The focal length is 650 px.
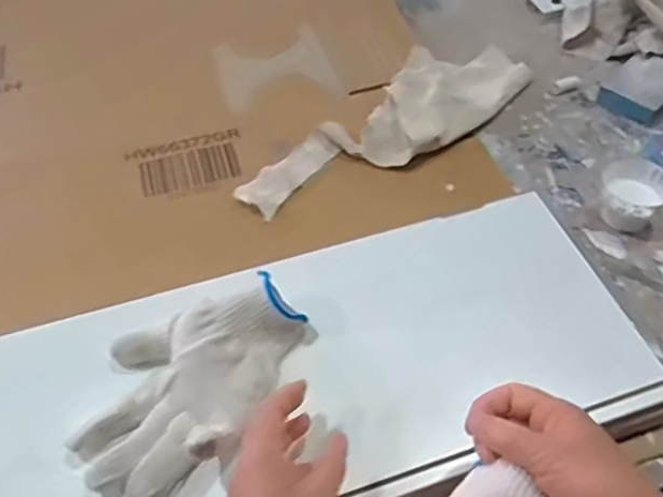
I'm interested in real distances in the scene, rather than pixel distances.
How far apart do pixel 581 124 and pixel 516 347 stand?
322 mm

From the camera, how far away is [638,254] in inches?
23.74

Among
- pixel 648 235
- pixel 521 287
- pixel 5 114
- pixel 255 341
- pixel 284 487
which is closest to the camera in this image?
pixel 284 487

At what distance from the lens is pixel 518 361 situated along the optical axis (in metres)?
0.523

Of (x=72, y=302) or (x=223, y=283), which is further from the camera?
(x=72, y=302)

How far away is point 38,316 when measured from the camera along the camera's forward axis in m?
1.003

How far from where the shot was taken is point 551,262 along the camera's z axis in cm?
55.2

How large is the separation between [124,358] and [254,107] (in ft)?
1.141

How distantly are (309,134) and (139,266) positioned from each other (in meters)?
0.485

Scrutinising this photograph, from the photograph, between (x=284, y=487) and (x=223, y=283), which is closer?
(x=284, y=487)

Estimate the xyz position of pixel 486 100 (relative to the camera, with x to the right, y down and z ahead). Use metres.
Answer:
(0.182, -0.174, 0.750)

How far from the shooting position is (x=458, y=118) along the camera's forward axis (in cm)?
71.3

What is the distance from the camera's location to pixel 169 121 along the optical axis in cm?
107.6

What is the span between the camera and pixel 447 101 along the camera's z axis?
2.363 ft

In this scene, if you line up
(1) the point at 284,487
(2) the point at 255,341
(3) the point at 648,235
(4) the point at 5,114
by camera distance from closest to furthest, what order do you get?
(1) the point at 284,487, (2) the point at 255,341, (3) the point at 648,235, (4) the point at 5,114

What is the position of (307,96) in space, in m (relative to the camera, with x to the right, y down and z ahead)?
(-0.026, -0.171, 0.735)

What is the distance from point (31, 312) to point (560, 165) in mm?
785

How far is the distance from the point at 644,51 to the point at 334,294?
513mm

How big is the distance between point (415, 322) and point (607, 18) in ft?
1.658

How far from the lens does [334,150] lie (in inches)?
27.89

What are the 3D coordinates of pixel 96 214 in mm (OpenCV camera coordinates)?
(-378, -55, 1071)

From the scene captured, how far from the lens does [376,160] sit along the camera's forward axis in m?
0.683

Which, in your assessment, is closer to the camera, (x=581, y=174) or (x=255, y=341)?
(x=255, y=341)
